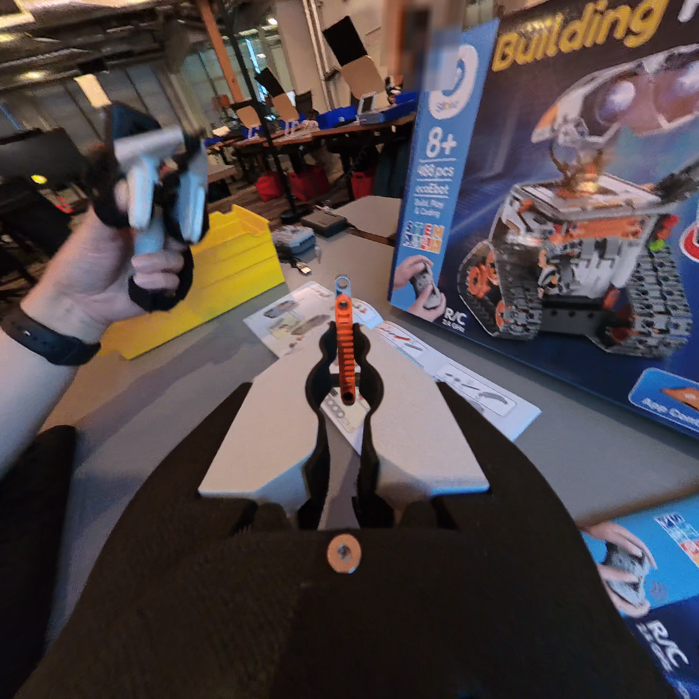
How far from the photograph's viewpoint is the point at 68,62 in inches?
188.56

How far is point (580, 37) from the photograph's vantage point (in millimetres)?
168

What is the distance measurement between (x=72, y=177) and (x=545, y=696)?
23.371 feet

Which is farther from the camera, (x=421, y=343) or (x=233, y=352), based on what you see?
(x=233, y=352)

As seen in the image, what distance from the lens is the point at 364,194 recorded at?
2.857 meters

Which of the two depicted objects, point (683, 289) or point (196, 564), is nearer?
point (196, 564)

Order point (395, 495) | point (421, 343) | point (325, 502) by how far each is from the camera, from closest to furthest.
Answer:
point (395, 495)
point (325, 502)
point (421, 343)

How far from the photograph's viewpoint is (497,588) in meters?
0.046

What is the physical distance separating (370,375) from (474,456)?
42mm

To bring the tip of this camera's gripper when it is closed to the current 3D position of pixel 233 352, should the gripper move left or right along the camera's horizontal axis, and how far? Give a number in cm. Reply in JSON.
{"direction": "left", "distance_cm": 15.0}

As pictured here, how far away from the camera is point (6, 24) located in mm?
3725

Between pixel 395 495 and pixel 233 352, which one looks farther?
pixel 233 352

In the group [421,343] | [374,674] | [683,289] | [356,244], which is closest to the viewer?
[374,674]

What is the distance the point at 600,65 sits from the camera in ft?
0.537

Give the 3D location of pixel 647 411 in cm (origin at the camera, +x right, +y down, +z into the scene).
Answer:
(18.2, 3.8, 18.0)

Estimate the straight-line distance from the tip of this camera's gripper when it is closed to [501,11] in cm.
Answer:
777.0

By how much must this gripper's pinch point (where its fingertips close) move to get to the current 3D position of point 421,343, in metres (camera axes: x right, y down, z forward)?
(0.076, 0.007, 0.151)

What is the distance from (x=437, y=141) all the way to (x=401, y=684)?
31.4 cm

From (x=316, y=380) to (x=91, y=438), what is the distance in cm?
37.0

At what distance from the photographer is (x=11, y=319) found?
242 mm

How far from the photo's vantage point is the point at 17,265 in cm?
203.8

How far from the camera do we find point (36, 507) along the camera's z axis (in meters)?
0.249

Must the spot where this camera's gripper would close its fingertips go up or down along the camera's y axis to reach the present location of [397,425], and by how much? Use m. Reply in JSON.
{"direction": "down", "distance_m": 0.034}

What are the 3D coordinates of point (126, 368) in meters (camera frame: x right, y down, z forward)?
(-0.319, 0.028, 0.421)

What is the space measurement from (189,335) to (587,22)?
50.1 centimetres

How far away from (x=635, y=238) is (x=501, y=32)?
16.5 cm

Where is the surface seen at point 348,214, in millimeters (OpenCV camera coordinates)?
(-1, -319, 693)
